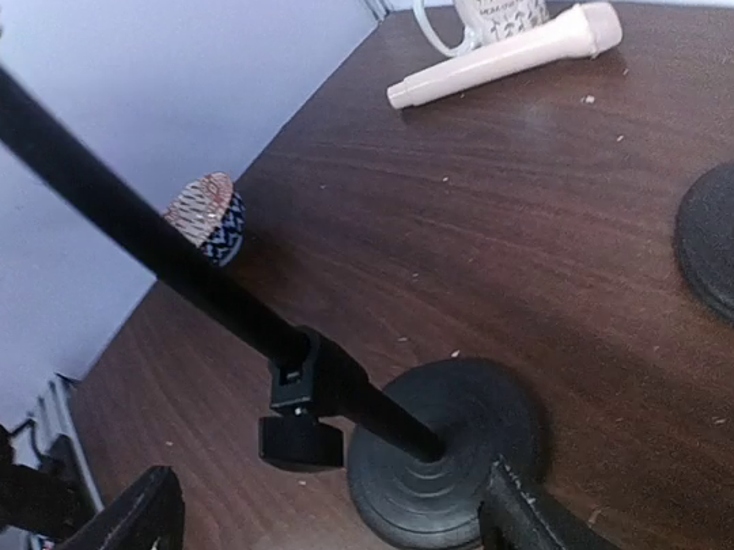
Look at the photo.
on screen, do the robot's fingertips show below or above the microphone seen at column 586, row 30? below
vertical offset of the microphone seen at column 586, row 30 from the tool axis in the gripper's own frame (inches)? 5.0 in up
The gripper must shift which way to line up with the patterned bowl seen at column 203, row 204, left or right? left
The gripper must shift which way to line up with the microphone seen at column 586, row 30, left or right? right
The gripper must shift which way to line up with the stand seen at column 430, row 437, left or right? right
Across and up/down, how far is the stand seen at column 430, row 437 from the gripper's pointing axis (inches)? 1.9 in right; 3.0 in down
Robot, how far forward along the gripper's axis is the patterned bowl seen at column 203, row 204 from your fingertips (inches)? roughly 15.9 in
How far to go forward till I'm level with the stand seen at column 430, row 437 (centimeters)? roughly 8.4 cm
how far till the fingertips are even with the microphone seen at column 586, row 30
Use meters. roughly 0.302 m
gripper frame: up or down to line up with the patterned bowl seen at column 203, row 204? down
